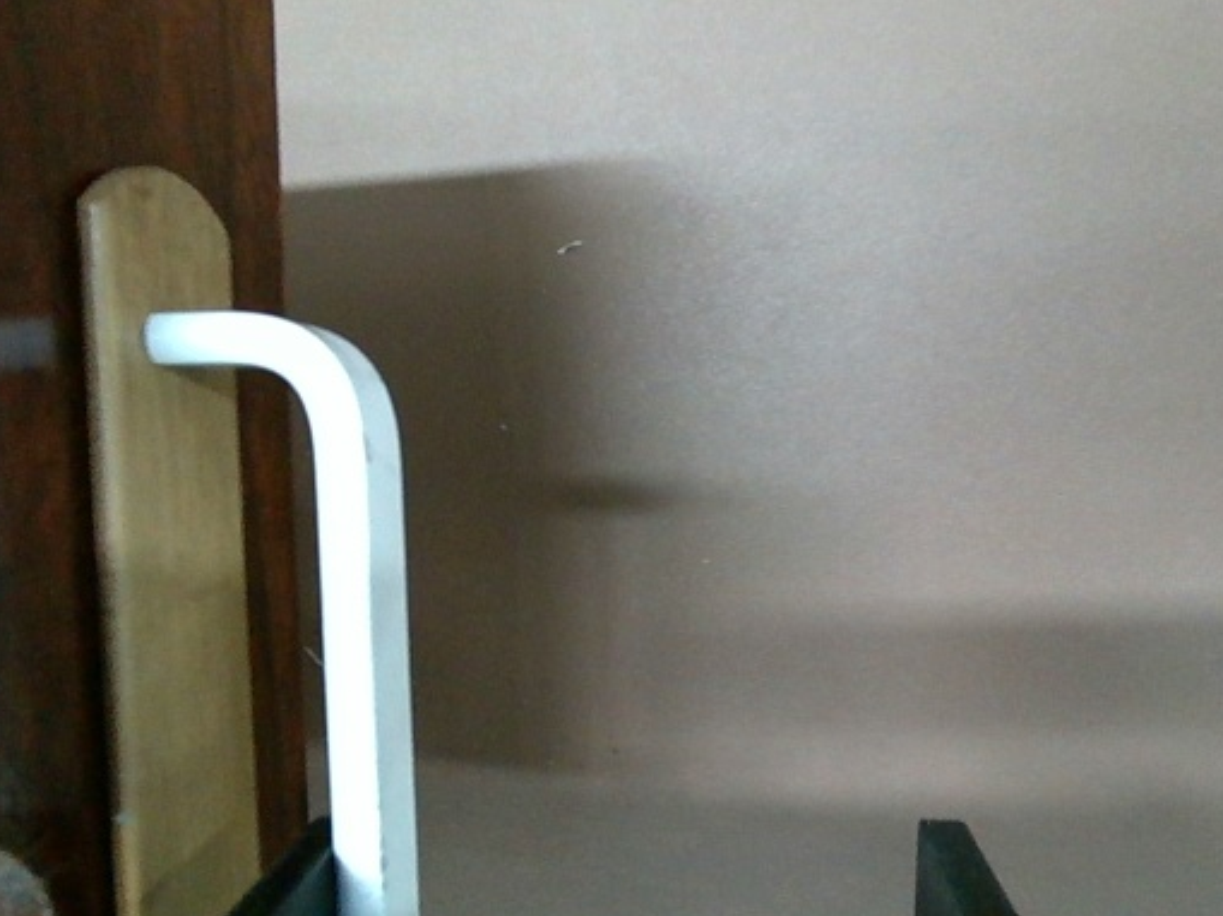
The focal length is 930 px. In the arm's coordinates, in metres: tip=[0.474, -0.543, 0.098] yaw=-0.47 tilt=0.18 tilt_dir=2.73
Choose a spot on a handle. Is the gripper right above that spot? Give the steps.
Handle: pixel (356, 465)
Spot straight below the gripper: (732, 669)
Gap right in the picture: about -0.030 m
Gap up in the picture: about 0.069 m
Picture right, in the arm's axes = (cos(yaw), sin(yaw)) = (cos(-0.47), sin(-0.47)) = (0.892, -0.453)
Picture up, in the arm's axes = (-sin(yaw), cos(yaw)) = (0.453, 0.892)
Move = gap right * picture right + gap up * picture up = -0.030 * (0.892, -0.453) + 0.069 * (0.453, 0.892) = (0.004, 0.075) m
Target = tip + move = (0.474, -0.543) + (0.004, 0.075) = (0.478, -0.468) m
Distance to move = sqrt(0.004^2 + 0.075^2) = 0.075 m
Lined up (within 0.02 m)? 0.075 >= 0.02, so no
